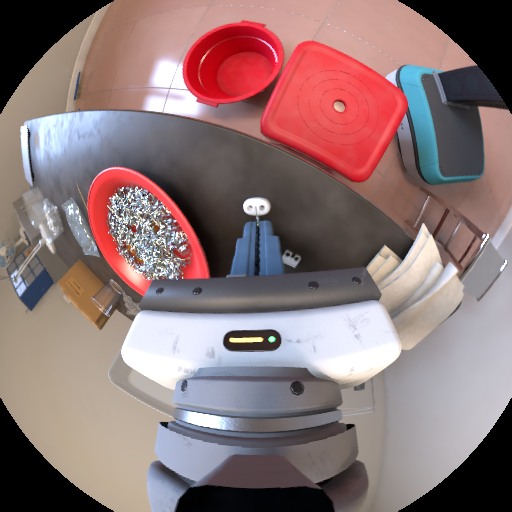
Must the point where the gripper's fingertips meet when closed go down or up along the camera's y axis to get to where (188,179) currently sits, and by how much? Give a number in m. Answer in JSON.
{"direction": "up", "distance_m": 0.048}

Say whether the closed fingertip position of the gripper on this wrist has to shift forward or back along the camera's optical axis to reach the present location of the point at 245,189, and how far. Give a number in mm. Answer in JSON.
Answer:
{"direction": "back", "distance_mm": 19}

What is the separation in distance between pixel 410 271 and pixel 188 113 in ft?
3.411

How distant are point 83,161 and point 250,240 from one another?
293 mm

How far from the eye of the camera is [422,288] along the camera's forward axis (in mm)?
127

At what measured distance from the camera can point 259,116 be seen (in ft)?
2.045

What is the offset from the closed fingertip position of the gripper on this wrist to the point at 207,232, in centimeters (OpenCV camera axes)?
(-5.4, -0.1, 1.8)

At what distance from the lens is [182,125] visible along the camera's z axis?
4.50 inches

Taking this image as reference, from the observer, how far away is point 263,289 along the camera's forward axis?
0.236ft

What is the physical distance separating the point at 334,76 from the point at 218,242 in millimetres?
431

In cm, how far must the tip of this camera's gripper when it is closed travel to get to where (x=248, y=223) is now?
1.4

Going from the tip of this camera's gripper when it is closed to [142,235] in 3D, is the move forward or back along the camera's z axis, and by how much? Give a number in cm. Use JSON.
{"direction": "forward", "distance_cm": 2.6}

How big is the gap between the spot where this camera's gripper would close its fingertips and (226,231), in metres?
0.035

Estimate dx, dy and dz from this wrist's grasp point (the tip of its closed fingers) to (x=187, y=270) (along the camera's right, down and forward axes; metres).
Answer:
(-0.094, 0.043, 0.060)

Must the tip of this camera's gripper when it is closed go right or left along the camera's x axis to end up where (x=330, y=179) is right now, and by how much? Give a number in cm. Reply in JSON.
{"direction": "right", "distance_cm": 5.6}

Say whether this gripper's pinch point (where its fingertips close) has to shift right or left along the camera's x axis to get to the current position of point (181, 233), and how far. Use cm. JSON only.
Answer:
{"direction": "left", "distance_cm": 8.4}

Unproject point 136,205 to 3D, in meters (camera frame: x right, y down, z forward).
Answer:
(-0.142, -0.060, 0.170)

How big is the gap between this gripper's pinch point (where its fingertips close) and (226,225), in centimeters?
3.3

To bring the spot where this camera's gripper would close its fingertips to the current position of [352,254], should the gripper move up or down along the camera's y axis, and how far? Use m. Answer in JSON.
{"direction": "down", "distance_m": 0.022}

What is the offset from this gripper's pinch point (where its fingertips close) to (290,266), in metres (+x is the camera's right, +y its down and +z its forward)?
(0.033, 0.035, 0.021)
